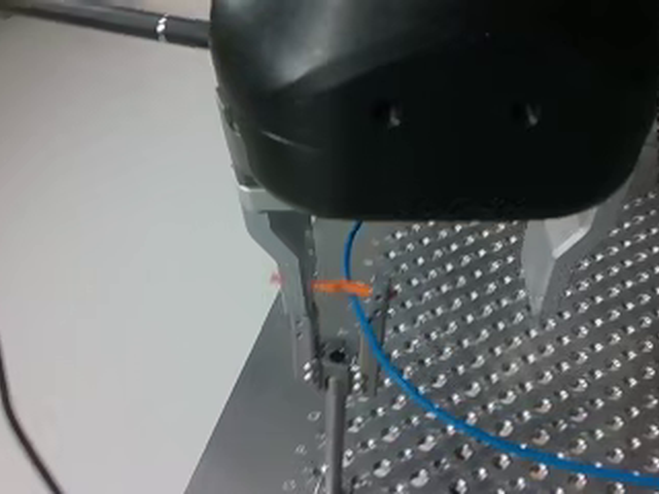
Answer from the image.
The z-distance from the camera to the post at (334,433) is 10 in.
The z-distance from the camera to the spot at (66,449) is 13 in.
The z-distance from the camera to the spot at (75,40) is 26 in.
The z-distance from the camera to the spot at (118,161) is 20 in.
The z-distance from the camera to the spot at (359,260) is 17 in.
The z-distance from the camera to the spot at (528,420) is 13 in.
